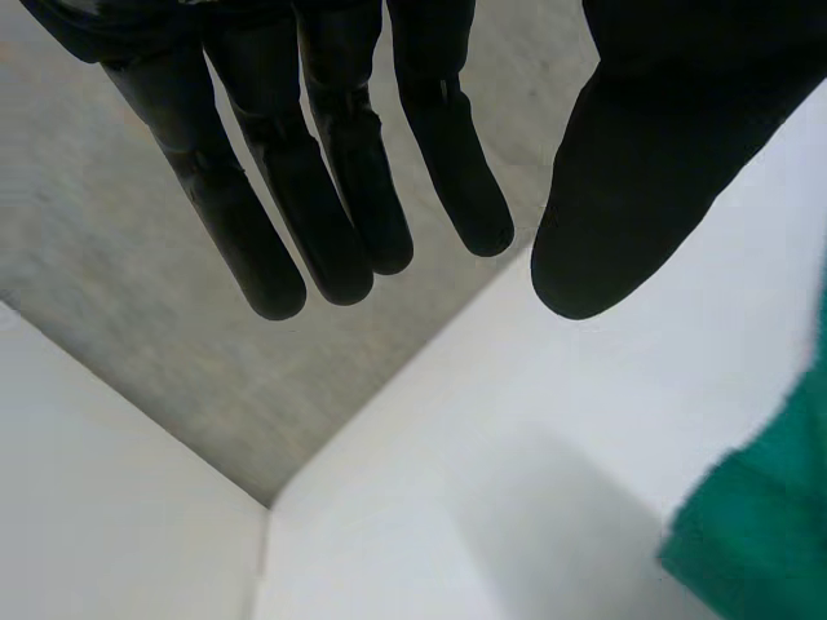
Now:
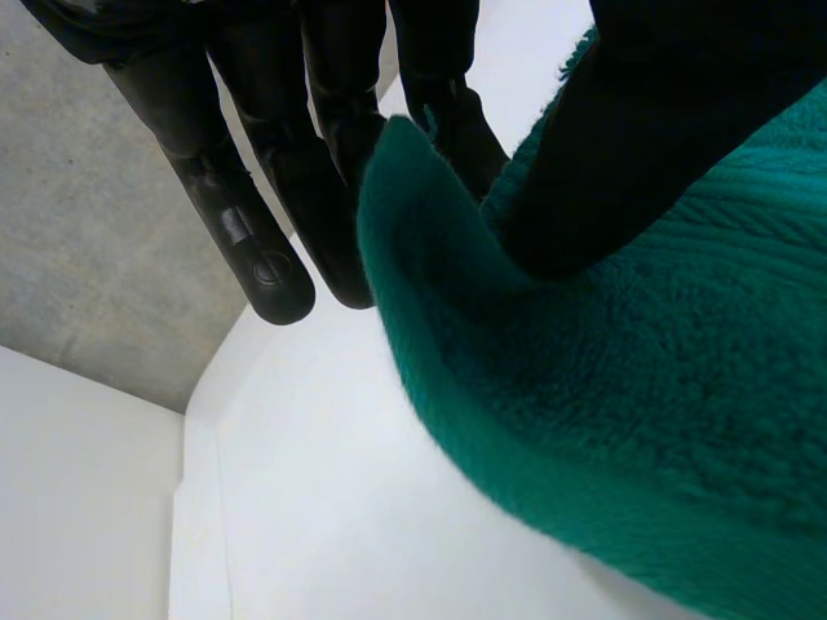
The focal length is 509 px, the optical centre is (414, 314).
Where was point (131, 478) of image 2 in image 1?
[228, 561]
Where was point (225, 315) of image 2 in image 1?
[323, 433]
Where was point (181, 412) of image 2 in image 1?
[266, 506]
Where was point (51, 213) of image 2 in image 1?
[222, 333]
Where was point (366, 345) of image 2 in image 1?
[446, 514]
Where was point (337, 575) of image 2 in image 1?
out of view
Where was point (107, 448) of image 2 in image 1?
[215, 530]
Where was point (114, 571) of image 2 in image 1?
out of view
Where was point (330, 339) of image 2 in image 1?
[416, 495]
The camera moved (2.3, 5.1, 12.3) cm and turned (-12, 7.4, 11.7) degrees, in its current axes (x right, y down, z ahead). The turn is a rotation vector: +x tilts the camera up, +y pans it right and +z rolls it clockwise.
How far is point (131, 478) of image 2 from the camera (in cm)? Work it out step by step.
Match in image 1: (228, 561)
Lens distortion: small
Corrected for the turn = (228, 561) rotated by (12, -7.4, -11.7) degrees = (212, 486)
Parallax in x = 212 - 131 = 81 px
Pixels from centre = 212 - 414 = -202 px
Depth = (focal length * move right - pixels from centre * move ahead) / parallax = (509 * 2.3 - (-202) * 12.3) / 81 = (1170.7 - (-2484.6)) / 81 = 3655.3 / 81 = 45.1 cm
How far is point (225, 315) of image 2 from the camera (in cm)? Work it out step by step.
Match in image 1: (323, 433)
Lens distortion: small
Corrected for the turn = (323, 433) rotated by (12, -7.4, -11.7) degrees = (273, 349)
Parallax in x = 273 - 225 = 48 px
Pixels from centre = 273 - 414 = -141 px
Depth = (focal length * move right - pixels from centre * move ahead) / parallax = (509 * 2.3 - (-141) * 12.3) / 48 = (1170.7 - (-1734.3)) / 48 = 2905 / 48 = 60.5 cm
